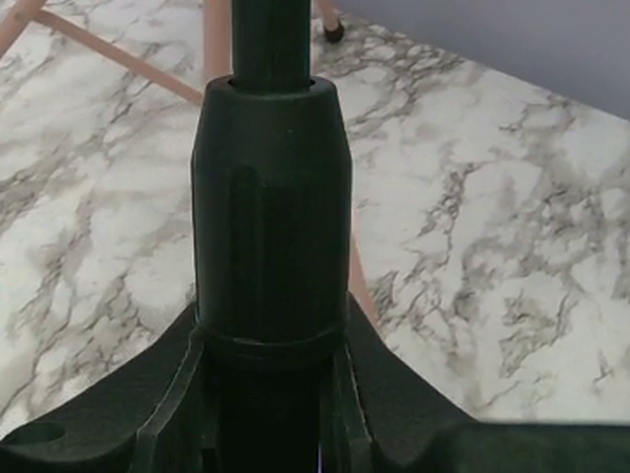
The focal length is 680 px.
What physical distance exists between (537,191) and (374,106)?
0.16 meters

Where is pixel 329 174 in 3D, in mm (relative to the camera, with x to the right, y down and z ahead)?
(2, -9, 95)

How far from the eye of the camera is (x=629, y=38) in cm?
61.1

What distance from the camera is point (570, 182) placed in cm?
55.8

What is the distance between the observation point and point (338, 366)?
0.10 metres

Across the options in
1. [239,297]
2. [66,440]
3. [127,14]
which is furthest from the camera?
[127,14]

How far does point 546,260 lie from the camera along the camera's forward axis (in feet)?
1.62

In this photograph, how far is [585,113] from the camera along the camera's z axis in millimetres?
630

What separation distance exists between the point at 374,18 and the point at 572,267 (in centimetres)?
37.2

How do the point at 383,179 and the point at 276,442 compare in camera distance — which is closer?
the point at 276,442

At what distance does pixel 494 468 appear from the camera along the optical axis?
3.4 centimetres

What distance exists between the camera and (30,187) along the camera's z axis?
48.8 cm

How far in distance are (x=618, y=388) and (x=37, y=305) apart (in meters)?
0.37

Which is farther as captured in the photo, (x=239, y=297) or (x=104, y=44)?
(x=104, y=44)

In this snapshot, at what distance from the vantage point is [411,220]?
19.97 inches

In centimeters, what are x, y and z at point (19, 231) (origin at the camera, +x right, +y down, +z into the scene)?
(-20.2, -0.4, 46.0)

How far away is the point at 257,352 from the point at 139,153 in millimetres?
452

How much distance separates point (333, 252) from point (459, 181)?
18.17 inches

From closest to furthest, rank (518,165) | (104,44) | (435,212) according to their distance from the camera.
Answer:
(104,44), (435,212), (518,165)

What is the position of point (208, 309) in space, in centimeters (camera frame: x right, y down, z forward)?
(-1.6, 1.1, 10.3)

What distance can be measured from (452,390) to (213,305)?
1.097 ft

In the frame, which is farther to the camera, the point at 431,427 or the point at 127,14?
the point at 127,14

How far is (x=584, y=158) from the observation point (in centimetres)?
58.3
